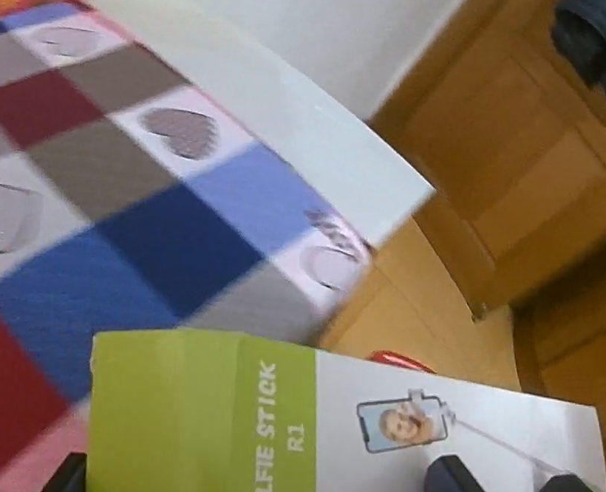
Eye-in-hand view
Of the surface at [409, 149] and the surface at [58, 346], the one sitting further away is the surface at [409, 149].
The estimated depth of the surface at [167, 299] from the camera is 0.2 m.
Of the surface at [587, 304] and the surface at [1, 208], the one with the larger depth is the surface at [587, 304].
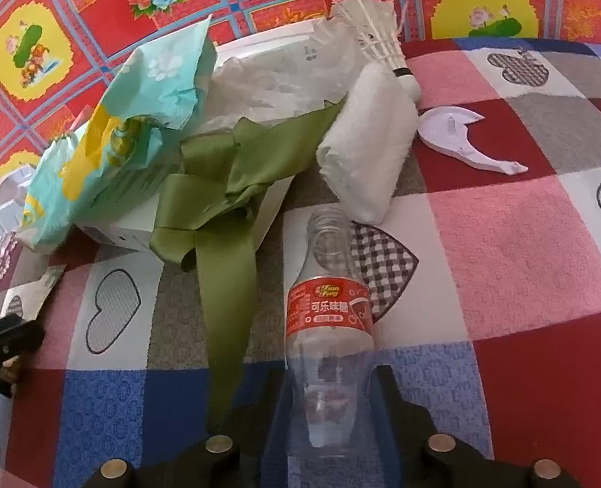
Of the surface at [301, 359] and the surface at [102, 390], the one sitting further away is the surface at [102, 390].
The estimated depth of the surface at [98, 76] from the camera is 0.3 m.
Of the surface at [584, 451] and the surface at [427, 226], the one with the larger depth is the surface at [427, 226].
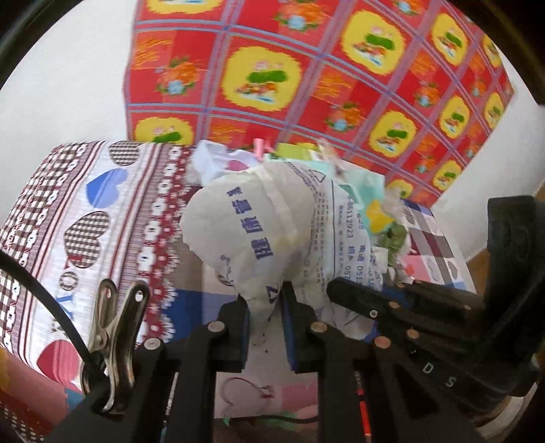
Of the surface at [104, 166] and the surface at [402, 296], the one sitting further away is the surface at [104, 166].
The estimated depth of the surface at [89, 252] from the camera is 0.2 m.
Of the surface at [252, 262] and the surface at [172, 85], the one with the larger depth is the surface at [172, 85].
